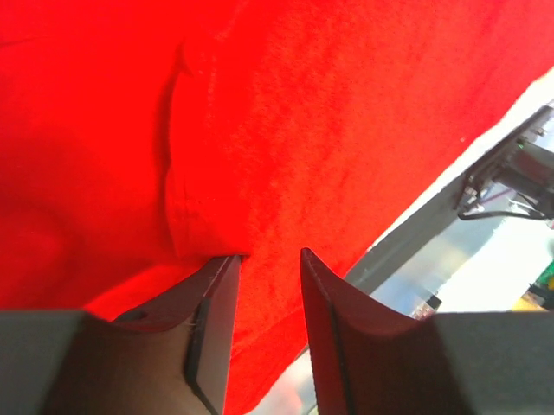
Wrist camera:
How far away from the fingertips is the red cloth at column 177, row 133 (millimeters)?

62 millimeters

